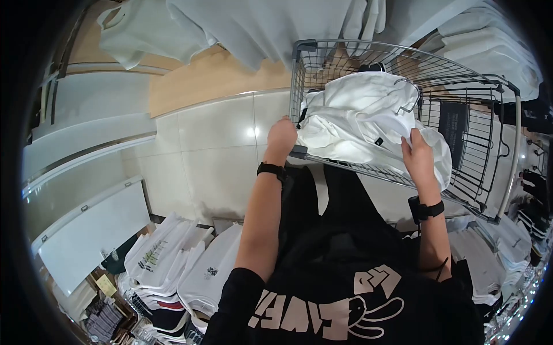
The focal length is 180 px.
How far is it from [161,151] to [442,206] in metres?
2.167

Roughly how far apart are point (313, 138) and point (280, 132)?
0.432ft

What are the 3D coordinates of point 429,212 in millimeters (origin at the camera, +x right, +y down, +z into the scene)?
(296, 75, 292)

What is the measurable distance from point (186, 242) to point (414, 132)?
1372mm

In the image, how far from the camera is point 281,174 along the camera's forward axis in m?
0.401

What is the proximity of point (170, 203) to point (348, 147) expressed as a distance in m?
2.032

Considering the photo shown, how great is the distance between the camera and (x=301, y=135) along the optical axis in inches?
21.97

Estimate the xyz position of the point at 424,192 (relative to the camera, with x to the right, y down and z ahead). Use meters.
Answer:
(0.288, 0.032, 0.304)

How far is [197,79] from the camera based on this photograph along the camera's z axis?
1108 millimetres

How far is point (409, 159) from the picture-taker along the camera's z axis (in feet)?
1.053

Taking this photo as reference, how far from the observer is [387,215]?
138.0 centimetres

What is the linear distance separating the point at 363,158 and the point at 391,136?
0.497ft

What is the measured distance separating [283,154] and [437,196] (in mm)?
383

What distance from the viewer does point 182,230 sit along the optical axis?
1.118m

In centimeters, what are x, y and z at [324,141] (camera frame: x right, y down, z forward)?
(10.2, -11.5, 54.1)

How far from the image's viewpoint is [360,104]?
0.511m

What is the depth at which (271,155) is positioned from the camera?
414 millimetres

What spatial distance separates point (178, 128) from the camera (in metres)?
1.389
